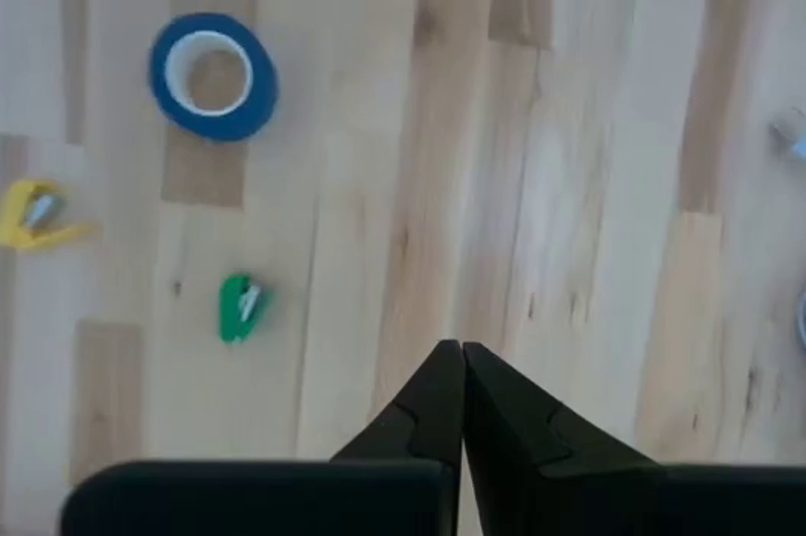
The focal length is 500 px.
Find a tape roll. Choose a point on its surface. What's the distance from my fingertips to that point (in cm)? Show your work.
Where the fingertips would meet: pixel (462, 361), depth ≈ 10.9 cm
Tape roll: pixel (198, 32), depth ≈ 25.3 cm
Ahead = object depth - fingertip depth = 25.3 - 10.9 = 14.4 cm
Right of the fingertips ≈ -12.1 cm
Down from the fingertips ≈ -14.4 cm
Distance = √(ahead² + right² + down²) = √(14.4² + (-12.1)² + (-14.4)²) = 23.7 cm
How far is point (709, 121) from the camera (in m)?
0.310
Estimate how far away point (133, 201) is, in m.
0.284
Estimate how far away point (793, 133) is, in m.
0.307
